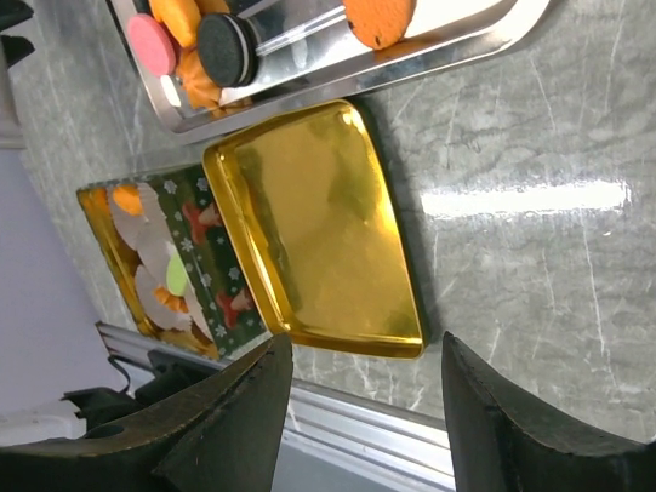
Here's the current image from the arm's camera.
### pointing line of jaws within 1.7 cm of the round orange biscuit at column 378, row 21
No

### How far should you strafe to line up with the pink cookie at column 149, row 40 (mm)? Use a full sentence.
The side-to-side move that centers the gripper on the pink cookie at column 149, row 40 is 173 mm left.

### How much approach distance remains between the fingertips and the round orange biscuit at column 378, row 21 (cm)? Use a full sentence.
The axial distance from the jaws to the round orange biscuit at column 378, row 21 is 17.8 cm.

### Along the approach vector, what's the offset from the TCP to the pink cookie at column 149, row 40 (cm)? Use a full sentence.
Ignoring sideways offset, the pink cookie at column 149, row 40 is ahead of the fingertips along the gripper's axis by 28.8 cm.

